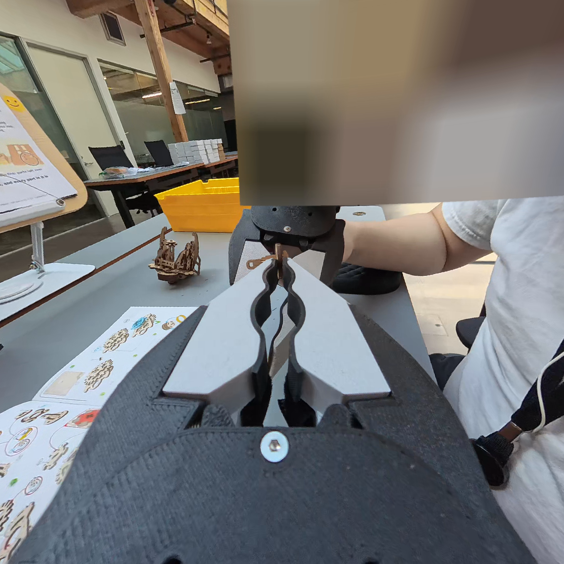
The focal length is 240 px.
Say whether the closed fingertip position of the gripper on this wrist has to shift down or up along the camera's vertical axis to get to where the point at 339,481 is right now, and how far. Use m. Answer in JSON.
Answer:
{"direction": "down", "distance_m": 0.052}

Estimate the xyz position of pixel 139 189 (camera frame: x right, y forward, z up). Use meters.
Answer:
(-1.446, 2.394, 0.932)

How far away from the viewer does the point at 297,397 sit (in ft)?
0.258

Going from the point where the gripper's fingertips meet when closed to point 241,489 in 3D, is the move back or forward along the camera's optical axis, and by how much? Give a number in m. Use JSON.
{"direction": "back", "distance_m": 0.109}

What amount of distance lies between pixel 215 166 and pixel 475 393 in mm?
3840

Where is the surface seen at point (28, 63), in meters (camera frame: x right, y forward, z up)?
(-3.462, 3.234, 2.989)

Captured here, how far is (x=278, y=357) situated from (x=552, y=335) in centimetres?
20.3

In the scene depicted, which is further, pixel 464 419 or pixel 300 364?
pixel 464 419

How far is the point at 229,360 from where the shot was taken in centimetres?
7.3

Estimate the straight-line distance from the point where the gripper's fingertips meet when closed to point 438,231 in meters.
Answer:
0.300

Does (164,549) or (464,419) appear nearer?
(164,549)

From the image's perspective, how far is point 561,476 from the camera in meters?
0.156

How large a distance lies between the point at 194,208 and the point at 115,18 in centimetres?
655.7

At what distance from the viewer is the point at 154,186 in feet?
7.612

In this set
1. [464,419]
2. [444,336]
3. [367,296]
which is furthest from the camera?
[444,336]

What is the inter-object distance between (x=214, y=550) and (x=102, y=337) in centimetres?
35.5

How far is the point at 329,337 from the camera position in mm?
81

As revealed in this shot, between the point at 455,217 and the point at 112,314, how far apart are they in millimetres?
501

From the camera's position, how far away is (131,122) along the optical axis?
4807 millimetres

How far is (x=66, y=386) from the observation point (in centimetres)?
24.6

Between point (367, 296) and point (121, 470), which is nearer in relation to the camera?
point (121, 470)

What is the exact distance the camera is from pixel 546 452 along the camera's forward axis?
165 mm

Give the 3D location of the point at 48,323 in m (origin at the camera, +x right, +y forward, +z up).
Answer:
(-0.348, 0.353, -0.062)

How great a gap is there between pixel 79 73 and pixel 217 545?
6.095m

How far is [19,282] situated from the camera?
461 mm

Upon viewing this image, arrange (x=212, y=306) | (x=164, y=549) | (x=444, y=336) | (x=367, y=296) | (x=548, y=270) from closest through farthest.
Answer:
(x=164, y=549), (x=212, y=306), (x=548, y=270), (x=367, y=296), (x=444, y=336)

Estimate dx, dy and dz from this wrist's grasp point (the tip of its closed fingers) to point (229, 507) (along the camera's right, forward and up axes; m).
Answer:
(-0.009, -0.111, -0.055)
